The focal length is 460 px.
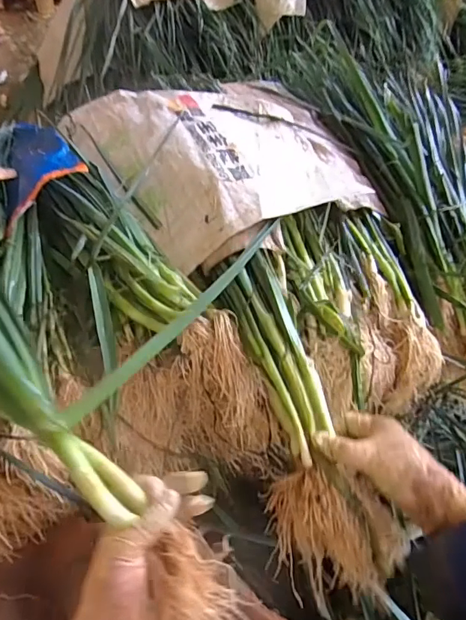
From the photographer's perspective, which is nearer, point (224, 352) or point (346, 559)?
point (346, 559)

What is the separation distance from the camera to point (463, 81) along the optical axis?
1379mm

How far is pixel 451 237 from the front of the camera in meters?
0.738

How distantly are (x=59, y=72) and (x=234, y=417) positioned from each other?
61.97 inches

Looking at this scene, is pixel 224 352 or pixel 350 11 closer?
pixel 224 352

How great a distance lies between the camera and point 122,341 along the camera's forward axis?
577 millimetres

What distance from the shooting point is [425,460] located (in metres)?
0.408

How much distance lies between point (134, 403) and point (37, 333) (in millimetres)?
156

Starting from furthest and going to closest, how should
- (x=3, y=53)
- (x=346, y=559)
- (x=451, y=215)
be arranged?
1. (x=3, y=53)
2. (x=451, y=215)
3. (x=346, y=559)

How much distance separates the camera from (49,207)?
0.713 meters

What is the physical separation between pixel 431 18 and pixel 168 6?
80.9 cm

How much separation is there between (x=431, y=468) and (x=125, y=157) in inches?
25.02

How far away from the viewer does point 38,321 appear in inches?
23.29

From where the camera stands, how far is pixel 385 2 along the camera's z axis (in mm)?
1417

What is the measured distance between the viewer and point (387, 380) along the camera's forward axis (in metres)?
0.629

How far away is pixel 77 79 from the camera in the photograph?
1.576m

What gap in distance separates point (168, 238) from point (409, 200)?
40.5 cm

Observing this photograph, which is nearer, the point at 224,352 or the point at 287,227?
the point at 224,352

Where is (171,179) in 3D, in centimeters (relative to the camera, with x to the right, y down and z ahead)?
(-9.3, -19.6, 69.1)

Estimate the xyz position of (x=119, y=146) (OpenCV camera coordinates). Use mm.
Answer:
(-193, -279, 783)

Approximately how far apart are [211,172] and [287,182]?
0.113 meters

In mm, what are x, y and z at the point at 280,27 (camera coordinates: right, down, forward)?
(150, -900, 1463)

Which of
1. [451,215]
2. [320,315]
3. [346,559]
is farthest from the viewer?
[451,215]
